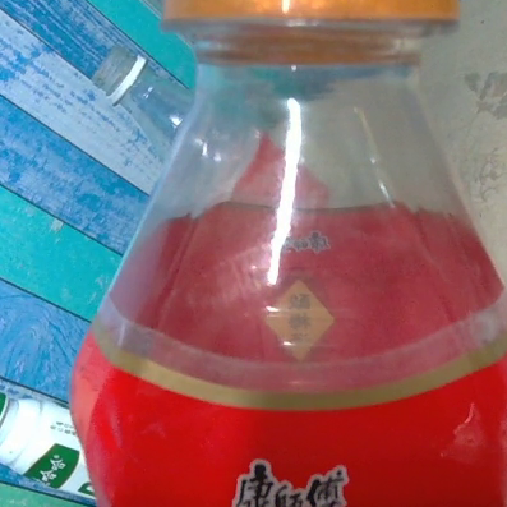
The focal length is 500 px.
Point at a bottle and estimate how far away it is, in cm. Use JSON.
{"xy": [30, 434], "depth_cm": 34.2}
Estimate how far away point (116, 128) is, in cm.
65.8
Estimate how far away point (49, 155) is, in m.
0.59
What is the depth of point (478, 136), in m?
0.43
